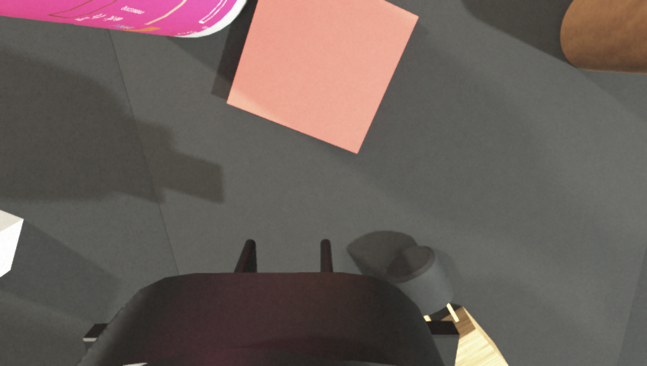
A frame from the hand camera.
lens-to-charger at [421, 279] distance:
16.1 cm
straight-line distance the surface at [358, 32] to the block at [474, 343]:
16.2 cm
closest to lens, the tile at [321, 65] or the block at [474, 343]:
the tile
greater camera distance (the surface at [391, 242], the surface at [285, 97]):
the surface at [391, 242]
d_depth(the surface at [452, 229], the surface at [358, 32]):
4.0 cm
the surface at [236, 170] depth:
16.4 cm
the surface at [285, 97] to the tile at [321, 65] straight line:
2.0 cm
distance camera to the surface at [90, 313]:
19.0 cm
